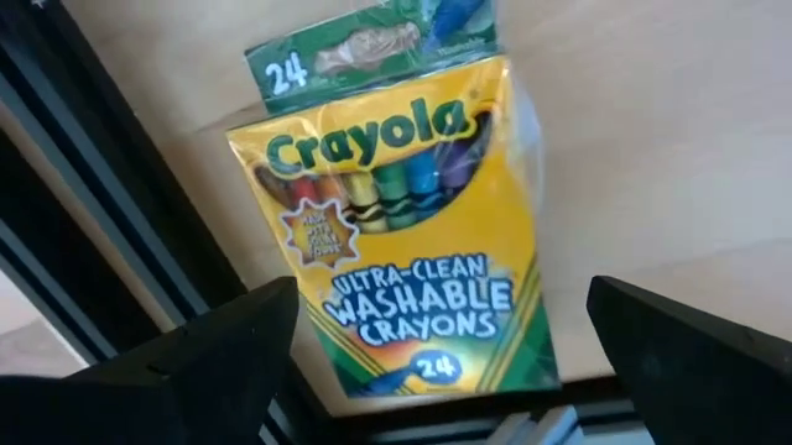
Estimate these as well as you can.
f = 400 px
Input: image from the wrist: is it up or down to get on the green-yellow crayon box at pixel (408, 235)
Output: up
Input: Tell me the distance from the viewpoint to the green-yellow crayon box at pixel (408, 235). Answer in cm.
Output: 11
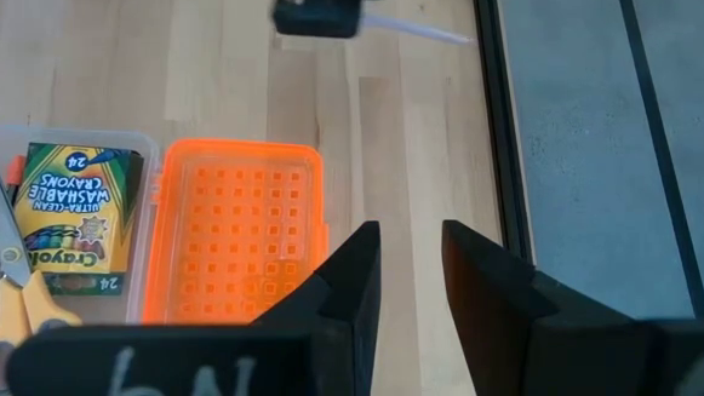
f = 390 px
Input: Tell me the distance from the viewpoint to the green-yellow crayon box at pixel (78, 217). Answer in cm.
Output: 29
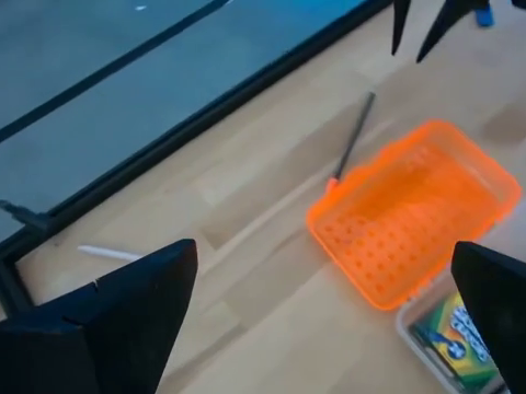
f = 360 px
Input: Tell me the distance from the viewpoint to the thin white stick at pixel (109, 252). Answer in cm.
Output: 41
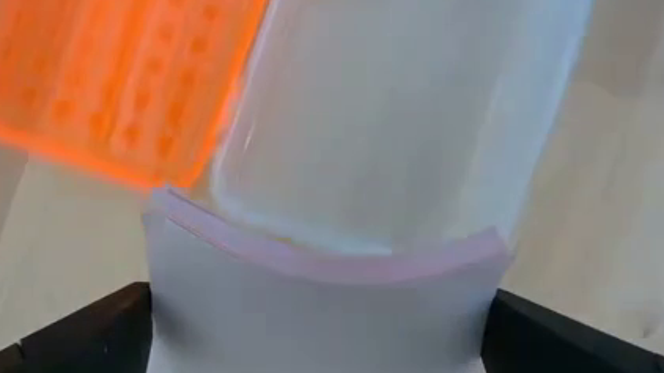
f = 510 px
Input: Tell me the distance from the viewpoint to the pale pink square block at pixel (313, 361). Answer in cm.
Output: 10
